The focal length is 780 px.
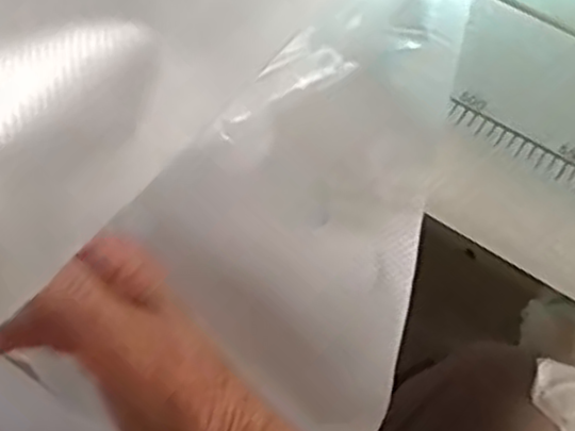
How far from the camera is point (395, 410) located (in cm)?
55.2

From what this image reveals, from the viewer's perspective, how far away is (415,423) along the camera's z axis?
530 mm

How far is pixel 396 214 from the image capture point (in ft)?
1.174

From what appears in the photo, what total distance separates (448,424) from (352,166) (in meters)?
0.235

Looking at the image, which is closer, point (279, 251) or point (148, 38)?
point (148, 38)

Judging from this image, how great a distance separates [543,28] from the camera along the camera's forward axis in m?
0.392

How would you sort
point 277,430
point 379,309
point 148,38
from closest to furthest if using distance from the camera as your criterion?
point 148,38, point 277,430, point 379,309

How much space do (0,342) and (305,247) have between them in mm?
142

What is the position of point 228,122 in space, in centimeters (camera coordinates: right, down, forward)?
(-2.8, -4.3, 35.6)

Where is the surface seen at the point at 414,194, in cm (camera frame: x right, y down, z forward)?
(5.6, -1.0, 35.6)

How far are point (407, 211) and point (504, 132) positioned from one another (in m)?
0.060

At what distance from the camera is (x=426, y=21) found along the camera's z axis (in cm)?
37.5

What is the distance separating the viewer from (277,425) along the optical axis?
0.296 meters

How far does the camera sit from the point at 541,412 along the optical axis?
1.697 feet

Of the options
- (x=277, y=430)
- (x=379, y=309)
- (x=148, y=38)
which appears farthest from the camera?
(x=379, y=309)

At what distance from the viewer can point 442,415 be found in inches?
20.68

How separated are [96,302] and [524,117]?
21.9cm

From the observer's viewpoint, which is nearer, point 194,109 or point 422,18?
point 194,109

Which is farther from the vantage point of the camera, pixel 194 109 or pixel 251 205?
pixel 251 205

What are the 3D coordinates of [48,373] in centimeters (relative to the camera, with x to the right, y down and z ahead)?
(-15.6, 10.3, 50.1)

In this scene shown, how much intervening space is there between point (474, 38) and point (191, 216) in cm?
16.1

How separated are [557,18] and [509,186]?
9.8cm

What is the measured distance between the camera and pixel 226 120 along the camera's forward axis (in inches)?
14.01
